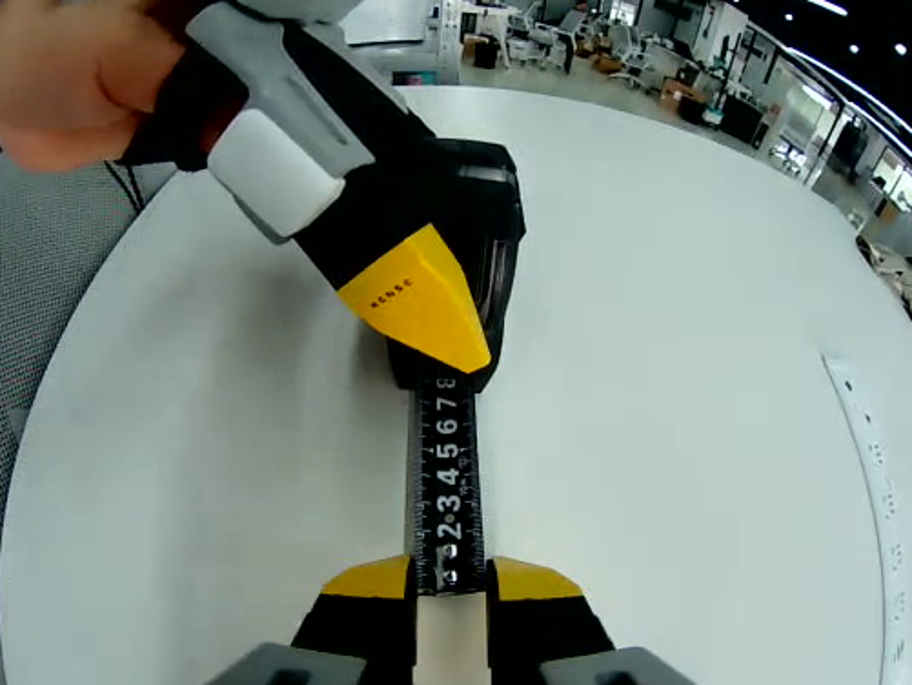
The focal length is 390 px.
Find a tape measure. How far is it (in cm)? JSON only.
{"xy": [445, 463], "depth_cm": 12.7}
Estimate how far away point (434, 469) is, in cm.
12.6
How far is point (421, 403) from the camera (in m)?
0.141
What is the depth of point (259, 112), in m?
0.061
